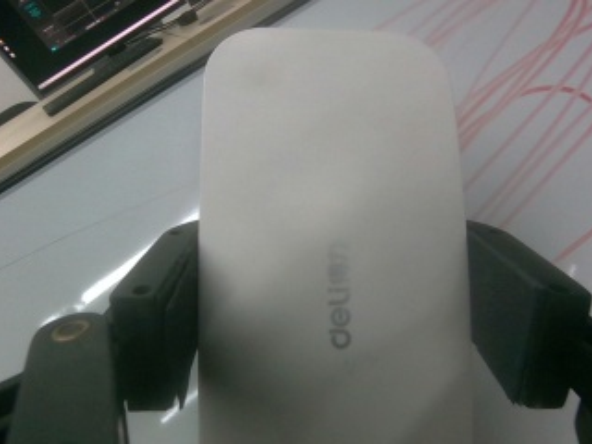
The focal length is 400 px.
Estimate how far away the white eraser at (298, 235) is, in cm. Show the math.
Physical size ≈ 6.1 cm
Edges: (200, 235), (465, 235)
Size in the image = 465 - 200 = 265 px
Distance = focal length · physical size / size in the image = 400 · 6.1 / 265 = 9.2 cm
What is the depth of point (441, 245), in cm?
9.2
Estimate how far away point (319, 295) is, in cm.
8.9
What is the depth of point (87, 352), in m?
0.061
